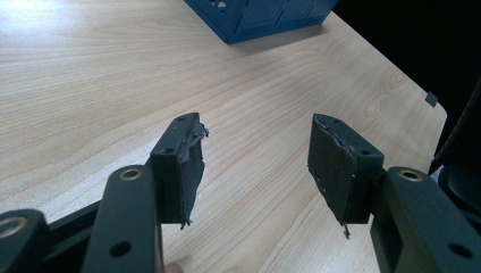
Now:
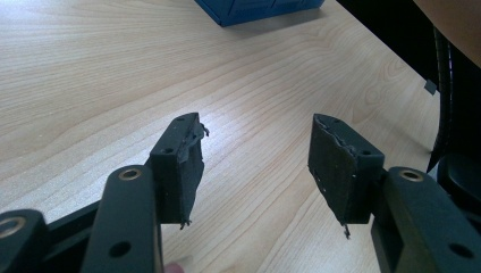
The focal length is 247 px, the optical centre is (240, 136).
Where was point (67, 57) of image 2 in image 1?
[90, 75]
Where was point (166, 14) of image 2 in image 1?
[177, 34]
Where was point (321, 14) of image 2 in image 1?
[323, 30]
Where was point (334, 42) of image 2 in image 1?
[335, 57]
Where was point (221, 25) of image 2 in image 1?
[228, 43]
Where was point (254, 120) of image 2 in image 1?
[257, 132]
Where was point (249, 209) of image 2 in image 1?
[251, 215]
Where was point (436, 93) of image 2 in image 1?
[437, 106]
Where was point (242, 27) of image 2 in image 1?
[247, 45]
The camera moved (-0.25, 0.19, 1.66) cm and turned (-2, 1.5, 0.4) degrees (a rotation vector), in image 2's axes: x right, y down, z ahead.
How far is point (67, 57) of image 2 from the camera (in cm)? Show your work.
Same point in image 1: (90, 75)
Lens distortion: small
Corrected for the turn = (90, 75) rotated by (2, -1.5, -0.4) degrees = (79, 66)
Parallax in x = 79 - 67 = 12 px
Pixels from centre = 79 - 240 = -161 px
Depth = (focal length · move right - pixels from centre · move ahead) / parallax = (247 · (-0.25) - (-161) · 1.66) / 12 = (-61.75 - (-267.26)) / 12 = 205.51 / 12 = 17.1 cm
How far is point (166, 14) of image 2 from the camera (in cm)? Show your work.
Same point in image 1: (177, 34)
Lens distortion: small
Corrected for the turn = (177, 34) rotated by (2, -1.5, -0.4) degrees = (168, 23)
Parallax in y = 23 - 14 = 9 px, too small to triangulate
Depth ≈ 25.0 cm
